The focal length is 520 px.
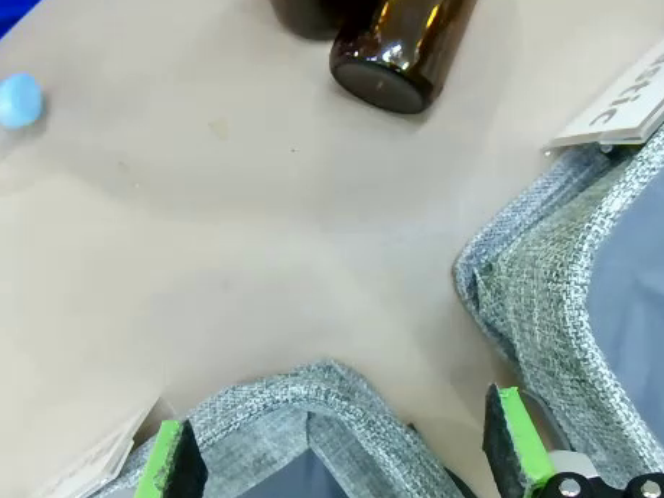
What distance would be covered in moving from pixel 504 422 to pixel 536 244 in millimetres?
75

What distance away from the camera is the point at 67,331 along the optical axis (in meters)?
0.269

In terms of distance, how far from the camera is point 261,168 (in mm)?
267

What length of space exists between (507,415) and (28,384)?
0.897 ft

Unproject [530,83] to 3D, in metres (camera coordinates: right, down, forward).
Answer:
(0.105, -0.089, 0.255)

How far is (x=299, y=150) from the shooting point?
0.871 feet

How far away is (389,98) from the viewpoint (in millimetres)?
247

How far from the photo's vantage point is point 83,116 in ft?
0.944

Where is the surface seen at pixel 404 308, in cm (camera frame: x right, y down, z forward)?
(3.5, 2.8, 24.7)

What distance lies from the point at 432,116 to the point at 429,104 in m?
0.016

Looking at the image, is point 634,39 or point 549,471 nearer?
point 549,471

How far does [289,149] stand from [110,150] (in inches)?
4.22

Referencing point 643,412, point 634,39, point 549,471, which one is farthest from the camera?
point 634,39

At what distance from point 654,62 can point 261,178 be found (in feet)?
0.727

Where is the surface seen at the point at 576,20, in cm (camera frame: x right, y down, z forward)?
(14.0, -13.1, 25.7)

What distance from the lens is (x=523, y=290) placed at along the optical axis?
0.535ft

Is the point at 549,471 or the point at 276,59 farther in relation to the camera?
the point at 276,59

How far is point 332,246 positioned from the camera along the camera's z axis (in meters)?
0.256

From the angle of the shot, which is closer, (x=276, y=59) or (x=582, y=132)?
(x=582, y=132)

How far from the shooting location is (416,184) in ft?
0.838

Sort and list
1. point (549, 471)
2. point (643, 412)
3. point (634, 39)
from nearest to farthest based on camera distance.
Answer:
1. point (549, 471)
2. point (643, 412)
3. point (634, 39)

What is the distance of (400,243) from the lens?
25.2cm

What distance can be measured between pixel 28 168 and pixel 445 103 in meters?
0.252
